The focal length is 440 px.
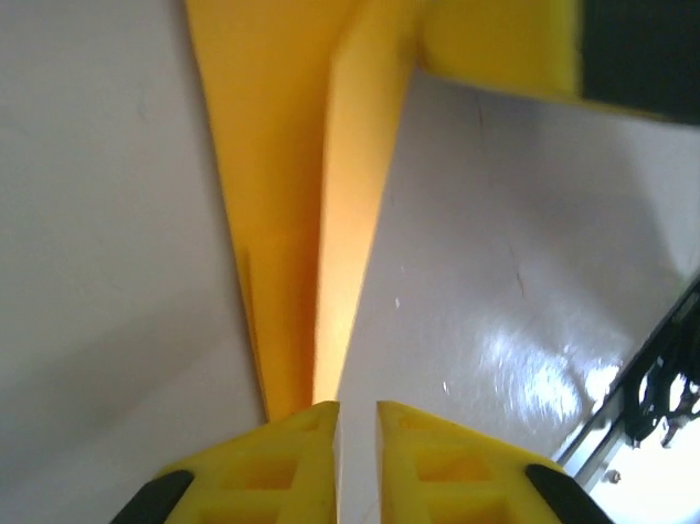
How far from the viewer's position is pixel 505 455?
0.221 ft

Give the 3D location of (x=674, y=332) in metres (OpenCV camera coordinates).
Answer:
(0.249, 0.054, 0.329)

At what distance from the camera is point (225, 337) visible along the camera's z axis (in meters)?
0.12

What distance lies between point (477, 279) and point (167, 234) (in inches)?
4.81

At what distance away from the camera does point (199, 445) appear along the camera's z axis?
0.12 m

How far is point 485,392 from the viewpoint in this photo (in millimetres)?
196

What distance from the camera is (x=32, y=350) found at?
3.55 inches

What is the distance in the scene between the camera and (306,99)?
4.36 inches

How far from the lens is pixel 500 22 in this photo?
0.300 feet

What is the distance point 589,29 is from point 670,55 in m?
0.02

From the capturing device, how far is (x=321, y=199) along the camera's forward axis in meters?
0.12

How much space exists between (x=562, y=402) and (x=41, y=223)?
258mm

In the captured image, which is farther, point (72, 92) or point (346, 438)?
point (346, 438)

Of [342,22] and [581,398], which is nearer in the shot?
[342,22]

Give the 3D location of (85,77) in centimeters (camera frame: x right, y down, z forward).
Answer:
(-5.4, -3.8, 8.8)

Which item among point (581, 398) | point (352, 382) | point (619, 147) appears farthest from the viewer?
point (581, 398)

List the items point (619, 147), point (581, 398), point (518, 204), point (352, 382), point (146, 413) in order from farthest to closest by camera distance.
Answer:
point (581, 398) > point (619, 147) > point (518, 204) > point (352, 382) > point (146, 413)

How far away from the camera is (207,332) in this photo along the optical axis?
0.11m

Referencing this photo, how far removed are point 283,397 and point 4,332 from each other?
0.224ft

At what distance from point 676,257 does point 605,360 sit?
0.386ft

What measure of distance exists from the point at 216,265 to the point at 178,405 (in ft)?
0.12

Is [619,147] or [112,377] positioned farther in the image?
[619,147]

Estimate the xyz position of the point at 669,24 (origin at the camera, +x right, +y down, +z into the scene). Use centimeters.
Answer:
(6.1, -4.5, 8.2)
